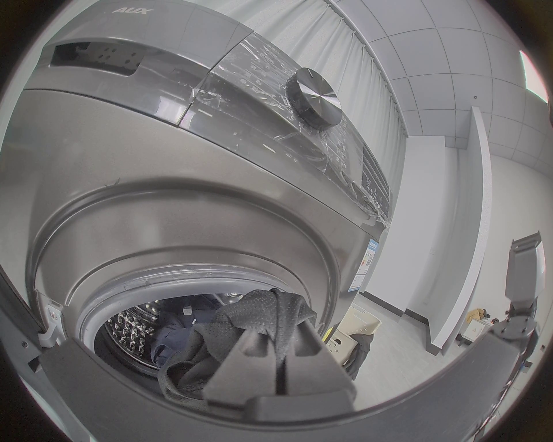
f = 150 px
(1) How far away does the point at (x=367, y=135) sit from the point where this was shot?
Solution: Depth: 113.6 cm.
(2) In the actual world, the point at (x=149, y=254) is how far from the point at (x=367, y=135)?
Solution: About 162.7 cm.
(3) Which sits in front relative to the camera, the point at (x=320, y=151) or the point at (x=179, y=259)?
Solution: It's the point at (x=179, y=259).
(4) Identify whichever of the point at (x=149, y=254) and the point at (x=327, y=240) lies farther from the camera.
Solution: The point at (x=327, y=240).
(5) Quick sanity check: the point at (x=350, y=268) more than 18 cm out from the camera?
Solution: yes
